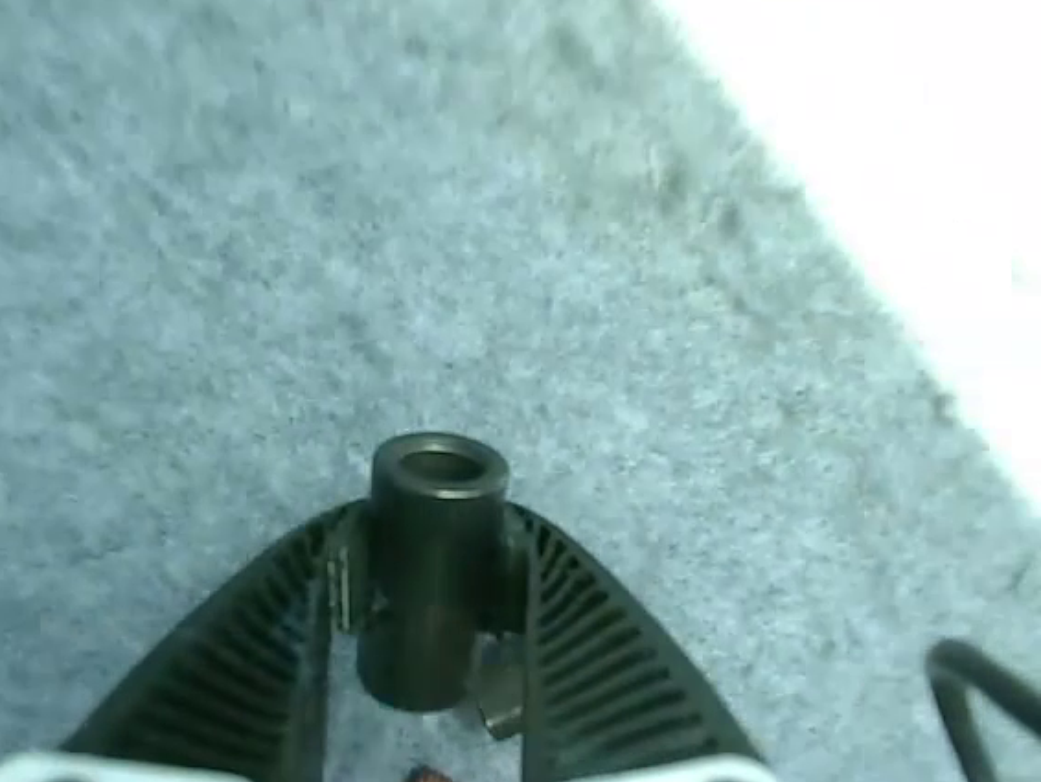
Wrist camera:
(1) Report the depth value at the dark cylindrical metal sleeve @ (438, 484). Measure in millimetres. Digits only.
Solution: 114
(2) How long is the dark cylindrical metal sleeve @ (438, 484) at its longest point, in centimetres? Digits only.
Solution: 4.1
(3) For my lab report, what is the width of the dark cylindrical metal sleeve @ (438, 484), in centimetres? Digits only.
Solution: 1.8
